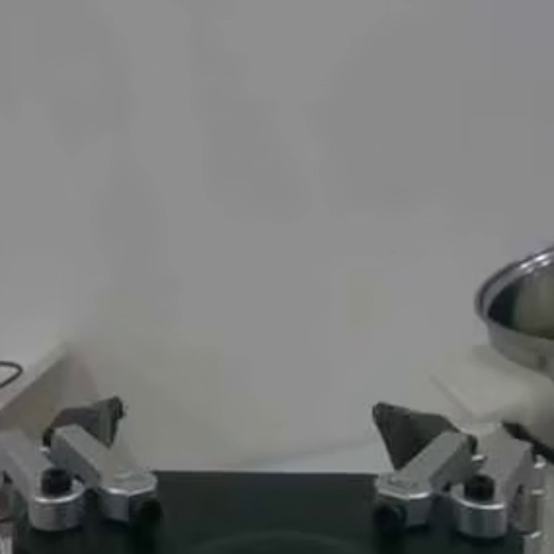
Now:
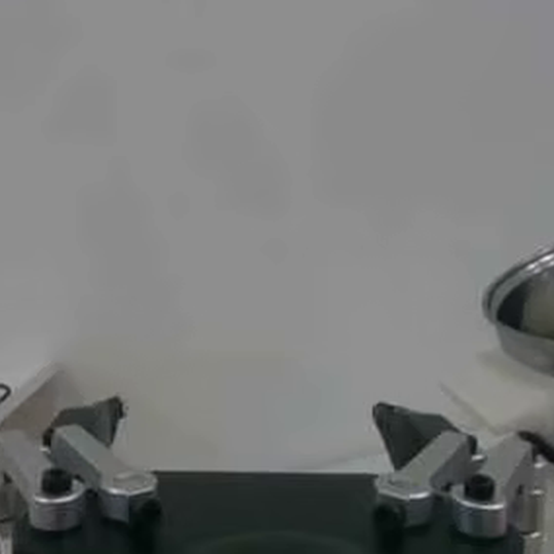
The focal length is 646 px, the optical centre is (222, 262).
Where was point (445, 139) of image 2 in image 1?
[451, 137]
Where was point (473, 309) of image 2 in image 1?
[466, 305]
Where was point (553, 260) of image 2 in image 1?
[545, 260]
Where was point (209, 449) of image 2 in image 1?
[212, 432]
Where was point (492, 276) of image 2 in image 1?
[486, 274]
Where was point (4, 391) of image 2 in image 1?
[16, 369]
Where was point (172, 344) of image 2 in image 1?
[179, 329]
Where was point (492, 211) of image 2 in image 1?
[495, 209]
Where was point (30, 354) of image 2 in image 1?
[41, 335]
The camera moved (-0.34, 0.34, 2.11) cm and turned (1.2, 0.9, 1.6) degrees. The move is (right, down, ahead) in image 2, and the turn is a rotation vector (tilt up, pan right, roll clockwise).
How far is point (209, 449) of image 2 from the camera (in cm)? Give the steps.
Match in image 1: (212, 432)
Lens distortion: small
Without the rotation = (212, 432) rotated by (-1.2, -0.9, -1.6) degrees = (207, 447)
Parallax in x = 207 - 209 = -2 px, too small to triangulate
Depth by eye ≈ 75.7 cm
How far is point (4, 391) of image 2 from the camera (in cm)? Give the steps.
Match in image 1: (16, 369)
Lens distortion: small
Without the rotation = (16, 369) rotated by (-1.2, -0.9, -1.6) degrees = (7, 389)
Parallax in x = 7 - 4 = 3 px, too small to triangulate
Depth by eye ≈ 65.4 cm
